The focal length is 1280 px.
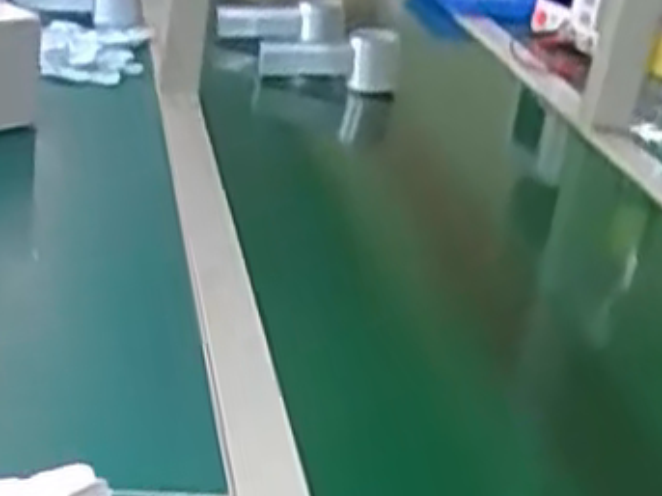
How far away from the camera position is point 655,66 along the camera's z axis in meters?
1.38

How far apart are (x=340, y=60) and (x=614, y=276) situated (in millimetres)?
393

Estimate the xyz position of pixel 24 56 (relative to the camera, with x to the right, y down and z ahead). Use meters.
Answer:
(-0.264, -0.165, 1.081)

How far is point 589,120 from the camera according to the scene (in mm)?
1423

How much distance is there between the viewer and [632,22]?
1431mm

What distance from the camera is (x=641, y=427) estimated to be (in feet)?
5.42

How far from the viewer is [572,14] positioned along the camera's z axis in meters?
1.69

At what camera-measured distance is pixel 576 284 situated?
1545 millimetres

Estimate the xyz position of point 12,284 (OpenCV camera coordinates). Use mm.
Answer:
(-287, 33, 1132)

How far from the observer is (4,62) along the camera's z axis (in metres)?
1.07

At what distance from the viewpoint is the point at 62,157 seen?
1220 mm

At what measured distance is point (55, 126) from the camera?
4.009 ft

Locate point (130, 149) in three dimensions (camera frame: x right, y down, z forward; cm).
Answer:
(-20.9, -10.3, 132.3)

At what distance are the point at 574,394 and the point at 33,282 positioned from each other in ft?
2.64
